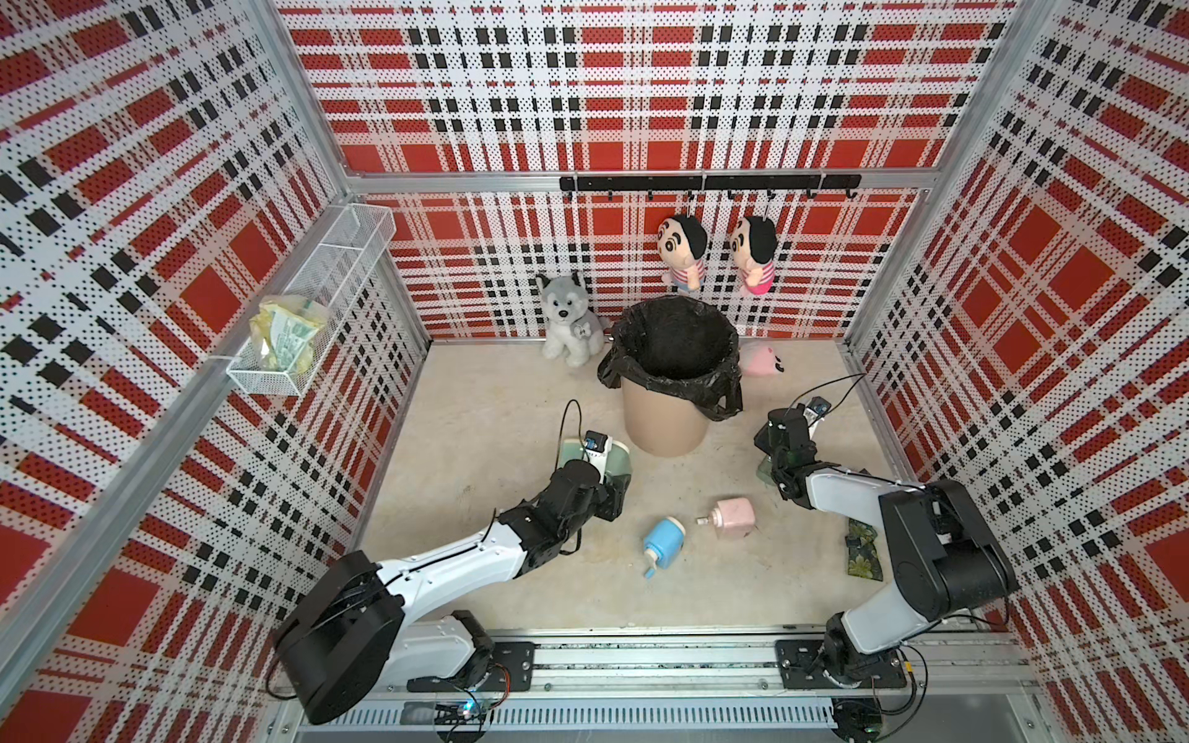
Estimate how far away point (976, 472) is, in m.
0.857
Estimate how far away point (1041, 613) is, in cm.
72.6
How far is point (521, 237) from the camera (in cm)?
104.4
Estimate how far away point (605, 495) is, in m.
0.749
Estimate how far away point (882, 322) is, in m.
1.158
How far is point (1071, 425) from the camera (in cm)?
67.6
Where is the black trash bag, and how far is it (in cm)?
(677, 343), 98.8 cm
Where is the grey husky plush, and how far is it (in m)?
(574, 332), 1.110 m
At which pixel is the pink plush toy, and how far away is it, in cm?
(762, 361), 109.6 cm
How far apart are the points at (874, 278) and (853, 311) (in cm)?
11.0
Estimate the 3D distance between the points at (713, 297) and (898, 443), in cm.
57.3
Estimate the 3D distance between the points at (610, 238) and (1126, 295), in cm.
85.7
